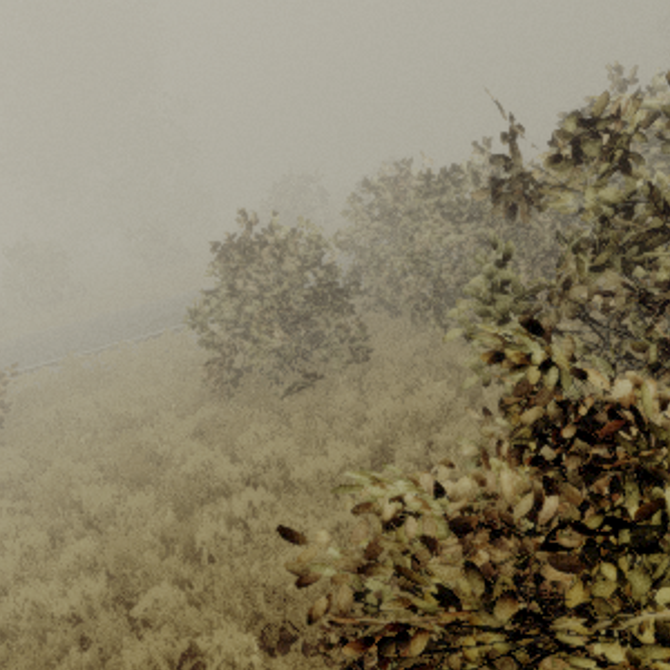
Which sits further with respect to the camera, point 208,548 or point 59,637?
point 208,548

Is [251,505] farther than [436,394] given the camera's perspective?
No

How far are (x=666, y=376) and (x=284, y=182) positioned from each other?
1370 inches

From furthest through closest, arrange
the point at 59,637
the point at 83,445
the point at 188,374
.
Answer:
the point at 188,374
the point at 83,445
the point at 59,637

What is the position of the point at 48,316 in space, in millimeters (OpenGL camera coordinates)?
(-12094, 727, -29407)

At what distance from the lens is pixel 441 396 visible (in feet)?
31.8

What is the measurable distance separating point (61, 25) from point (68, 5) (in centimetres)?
126

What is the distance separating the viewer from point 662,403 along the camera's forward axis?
2663mm

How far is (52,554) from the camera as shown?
26.0 ft

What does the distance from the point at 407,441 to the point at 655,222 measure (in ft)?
14.1

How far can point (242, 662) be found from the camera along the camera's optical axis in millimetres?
5117

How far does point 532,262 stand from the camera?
1166cm

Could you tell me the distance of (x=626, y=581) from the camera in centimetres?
212

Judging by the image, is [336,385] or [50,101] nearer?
[336,385]

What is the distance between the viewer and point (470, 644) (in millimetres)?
1986

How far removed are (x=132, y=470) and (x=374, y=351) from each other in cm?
476

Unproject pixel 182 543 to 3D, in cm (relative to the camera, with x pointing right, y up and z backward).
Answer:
(-160, -218, -717)

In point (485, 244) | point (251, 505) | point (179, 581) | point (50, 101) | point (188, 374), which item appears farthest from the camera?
point (50, 101)

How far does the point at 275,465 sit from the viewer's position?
890 centimetres

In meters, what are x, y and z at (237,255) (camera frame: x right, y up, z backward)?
(-1.52, 1.18, -11.03)
